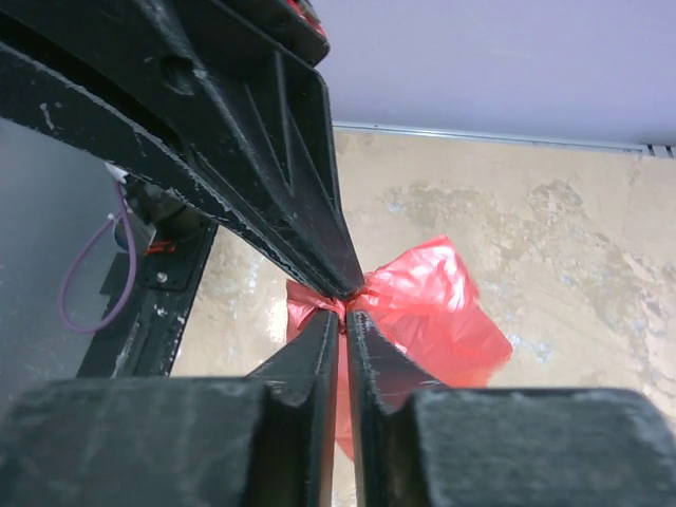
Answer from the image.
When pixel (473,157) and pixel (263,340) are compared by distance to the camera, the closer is pixel (263,340).
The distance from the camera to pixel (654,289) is 55.2 cm.
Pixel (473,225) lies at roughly 60.9 cm from the camera.
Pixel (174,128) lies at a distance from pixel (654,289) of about 64.5 cm.
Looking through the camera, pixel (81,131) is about 10.3 cm away.
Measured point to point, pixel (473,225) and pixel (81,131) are 56.6 cm apart.
